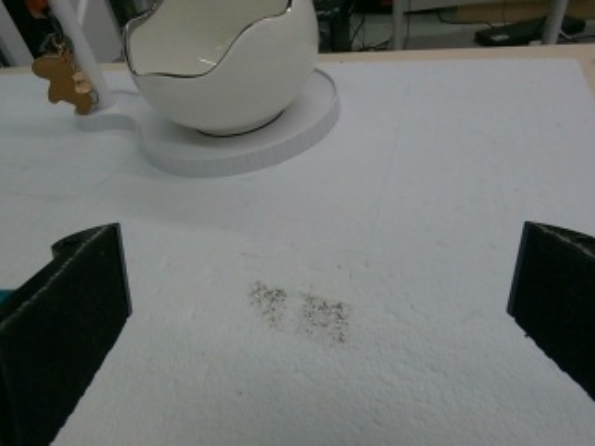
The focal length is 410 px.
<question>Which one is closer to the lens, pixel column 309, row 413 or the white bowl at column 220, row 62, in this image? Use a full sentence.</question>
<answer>Between pixel column 309, row 413 and the white bowl at column 220, row 62, the one more in the foreground is pixel column 309, row 413.</answer>
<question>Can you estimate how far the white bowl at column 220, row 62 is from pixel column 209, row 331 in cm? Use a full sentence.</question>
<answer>The segment joining pixel column 209, row 331 and the white bowl at column 220, row 62 has a length of 15.0 centimeters.</answer>
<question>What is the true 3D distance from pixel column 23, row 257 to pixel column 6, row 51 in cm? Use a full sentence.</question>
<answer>Pixel column 23, row 257 and pixel column 6, row 51 are 137.5 centimeters apart.</answer>
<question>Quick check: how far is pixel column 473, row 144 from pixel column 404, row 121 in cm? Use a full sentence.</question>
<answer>The Euclidean distance from pixel column 473, row 144 to pixel column 404, row 121 measures 5.4 centimeters.</answer>
